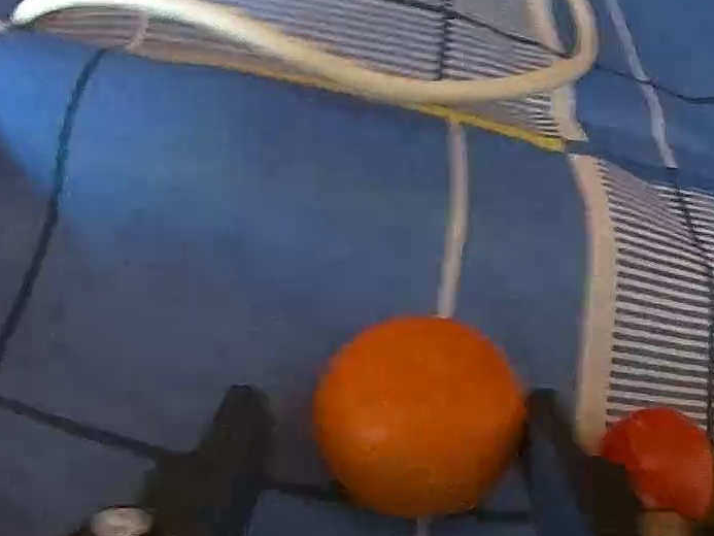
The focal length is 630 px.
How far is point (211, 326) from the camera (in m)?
0.128
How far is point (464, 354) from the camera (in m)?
0.108
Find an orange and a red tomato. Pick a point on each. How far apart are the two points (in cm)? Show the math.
Orange: at (420, 411), depth ~ 10.1 cm
Red tomato: at (666, 454), depth ~ 12.0 cm
Offset in the image plane ~ 5.7 cm
Depth offset = 12.0 - 10.1 = 1.9 cm
Total distance = sqrt(offset in the image plane**2 + depth offset**2) = sqrt(5.7**2 + 1.9**2) = 6.0 cm
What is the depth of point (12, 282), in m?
0.123
